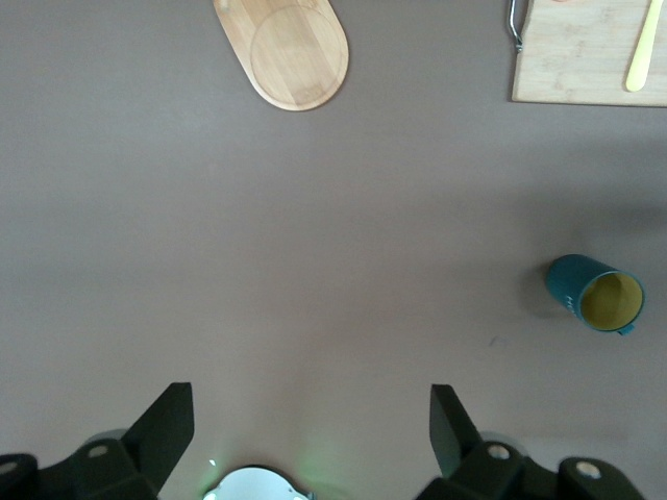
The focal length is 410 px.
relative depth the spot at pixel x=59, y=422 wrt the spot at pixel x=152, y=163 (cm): 12.1
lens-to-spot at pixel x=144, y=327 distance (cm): 64.8
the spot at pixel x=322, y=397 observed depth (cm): 66.5
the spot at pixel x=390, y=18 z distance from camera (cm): 51.9
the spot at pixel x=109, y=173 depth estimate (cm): 58.7
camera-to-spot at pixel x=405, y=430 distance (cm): 67.4
